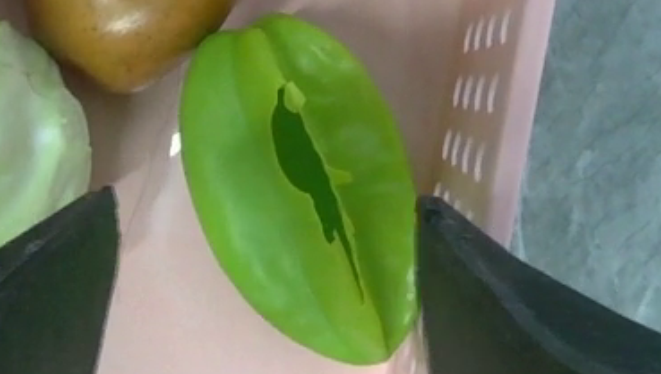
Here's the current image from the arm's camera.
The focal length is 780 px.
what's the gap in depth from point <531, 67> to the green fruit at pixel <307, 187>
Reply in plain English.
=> I'd say 1.6 inches.
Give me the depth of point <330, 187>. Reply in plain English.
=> About 7.5 inches.
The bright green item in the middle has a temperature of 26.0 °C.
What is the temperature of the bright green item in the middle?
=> Its temperature is 26.0 °C.
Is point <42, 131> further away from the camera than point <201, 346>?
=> no
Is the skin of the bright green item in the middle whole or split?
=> Split open
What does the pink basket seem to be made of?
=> It seems to be made of plastic.
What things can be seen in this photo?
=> A green pepper-like item, a rounded brownish item, part of a pale green item, a pink basket, a grey surface and two dark gripper fingers.
